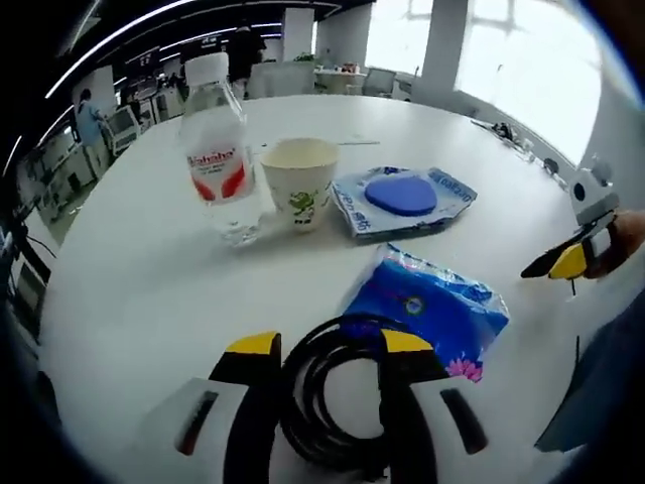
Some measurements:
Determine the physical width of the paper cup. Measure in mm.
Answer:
58
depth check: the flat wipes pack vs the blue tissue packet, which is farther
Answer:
flat wipes pack
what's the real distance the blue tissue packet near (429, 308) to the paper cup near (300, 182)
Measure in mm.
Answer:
144
